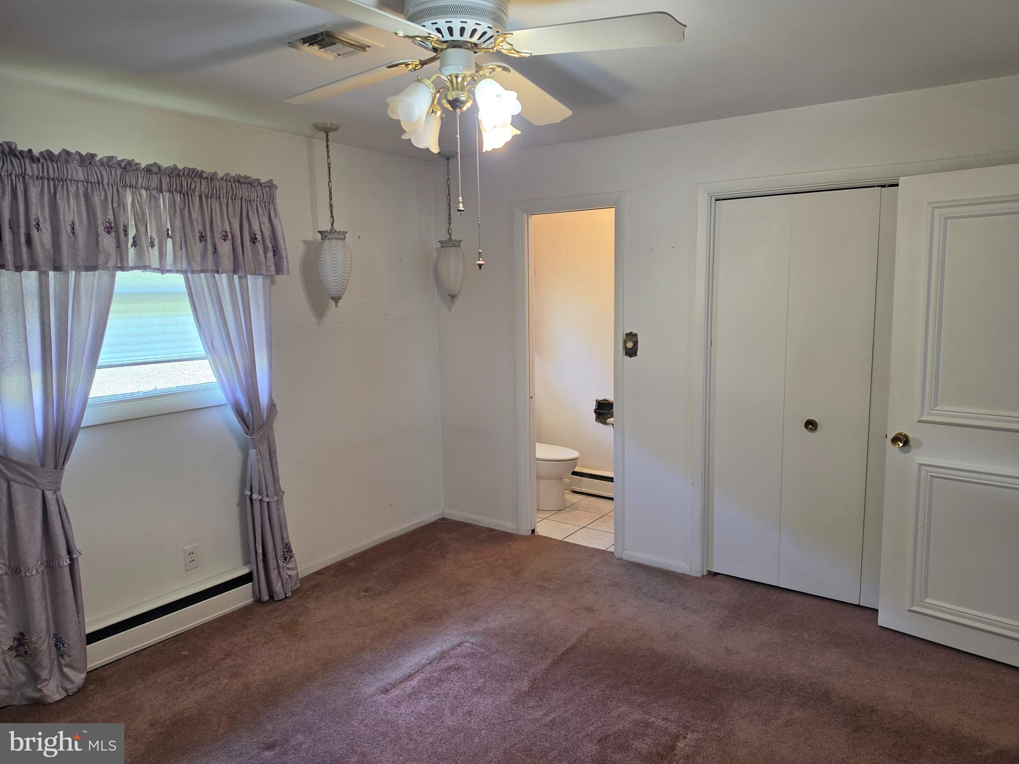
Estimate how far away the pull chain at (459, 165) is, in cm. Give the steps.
Opposite edges: (459, 112), (460, 212)
Real size ≈ 28.8 cm
Size in pixels = √((460 − 459)² + (212 − 112)²) = 100 px
Focal length ≈ 680 px
Distance = focal length × real size ÷ size in pixels = 680 × 28.8 ÷ 100 = 195.8 cm
